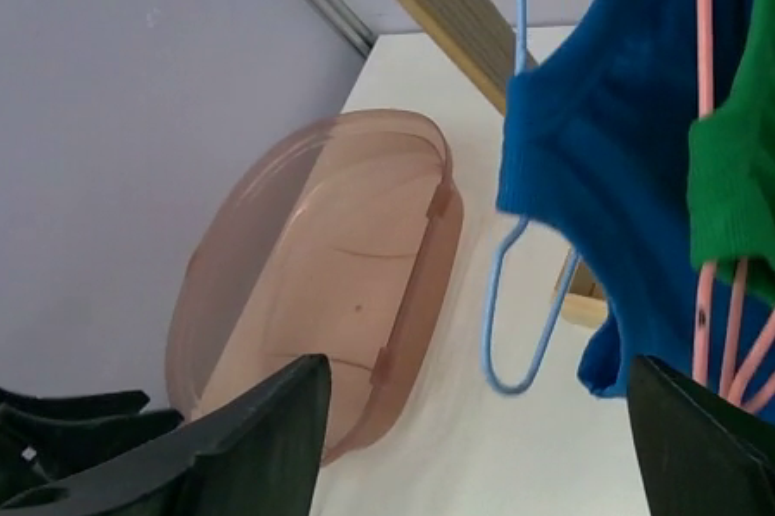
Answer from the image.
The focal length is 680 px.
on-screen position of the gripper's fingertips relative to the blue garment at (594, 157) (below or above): Below.
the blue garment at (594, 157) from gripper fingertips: 14.3 cm.
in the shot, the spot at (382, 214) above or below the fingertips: Above.
